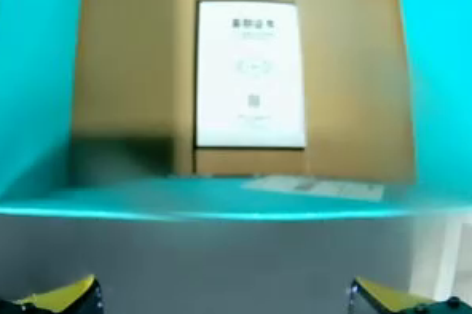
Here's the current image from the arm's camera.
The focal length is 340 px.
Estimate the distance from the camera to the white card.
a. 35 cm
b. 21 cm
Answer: a
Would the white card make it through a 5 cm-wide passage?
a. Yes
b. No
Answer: b
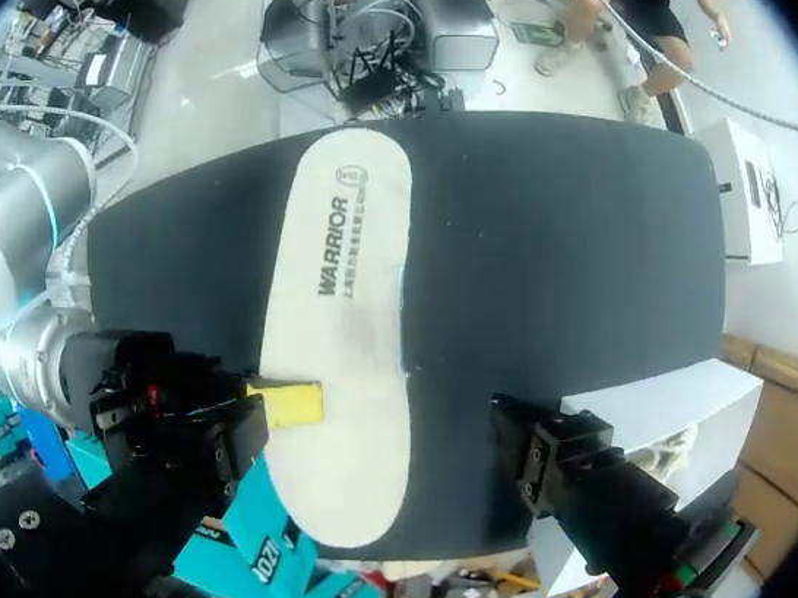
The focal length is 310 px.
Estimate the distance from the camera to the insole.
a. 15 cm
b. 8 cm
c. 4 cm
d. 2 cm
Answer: a
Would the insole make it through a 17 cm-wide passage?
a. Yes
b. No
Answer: a
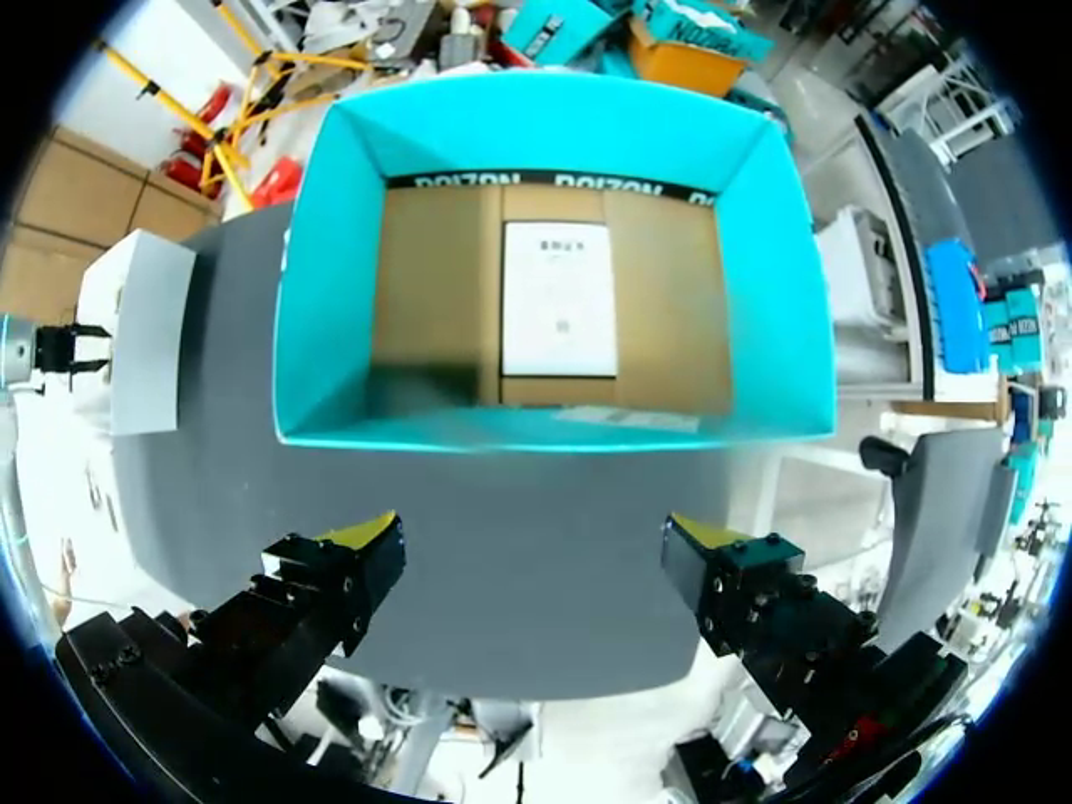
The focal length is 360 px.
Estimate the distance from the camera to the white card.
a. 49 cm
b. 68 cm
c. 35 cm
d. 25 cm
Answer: c
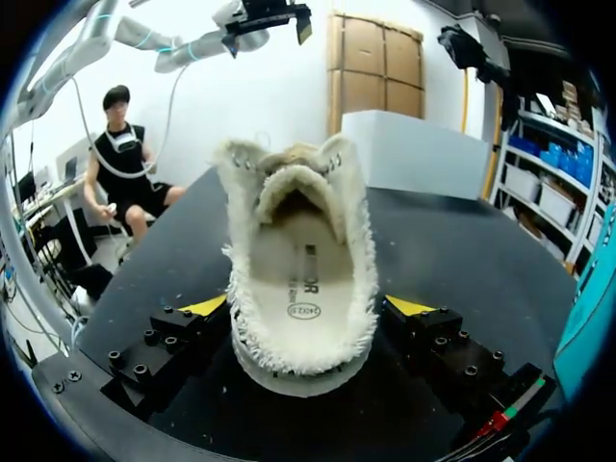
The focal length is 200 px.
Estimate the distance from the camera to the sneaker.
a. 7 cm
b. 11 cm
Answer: b
